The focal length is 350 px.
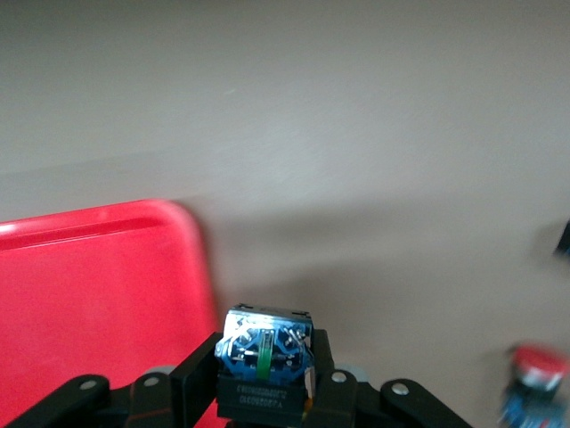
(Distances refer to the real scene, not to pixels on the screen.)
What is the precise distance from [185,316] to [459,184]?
27.2cm

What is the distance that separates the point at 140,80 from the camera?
30.0 cm

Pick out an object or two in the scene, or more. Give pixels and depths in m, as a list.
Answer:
- button (265, 357): 0.128 m

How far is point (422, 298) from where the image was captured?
12.22 inches

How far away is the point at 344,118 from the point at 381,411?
24.2cm

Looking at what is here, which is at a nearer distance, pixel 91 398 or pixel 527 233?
pixel 91 398

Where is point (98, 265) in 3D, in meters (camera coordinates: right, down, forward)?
(-0.174, 0.043, 0.315)

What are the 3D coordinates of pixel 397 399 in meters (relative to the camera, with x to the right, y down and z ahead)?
(0.033, 0.054, 0.103)

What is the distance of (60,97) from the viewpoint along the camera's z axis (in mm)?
303

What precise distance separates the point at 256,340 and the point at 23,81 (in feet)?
1.074

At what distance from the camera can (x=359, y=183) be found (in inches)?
11.92

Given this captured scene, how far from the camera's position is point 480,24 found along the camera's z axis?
0.288m

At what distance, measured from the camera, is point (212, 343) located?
14.4 cm

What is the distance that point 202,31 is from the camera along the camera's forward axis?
29.5cm

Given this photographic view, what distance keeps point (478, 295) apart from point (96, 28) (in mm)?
412

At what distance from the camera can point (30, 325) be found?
1.055 ft

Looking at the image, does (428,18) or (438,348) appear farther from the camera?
(438,348)
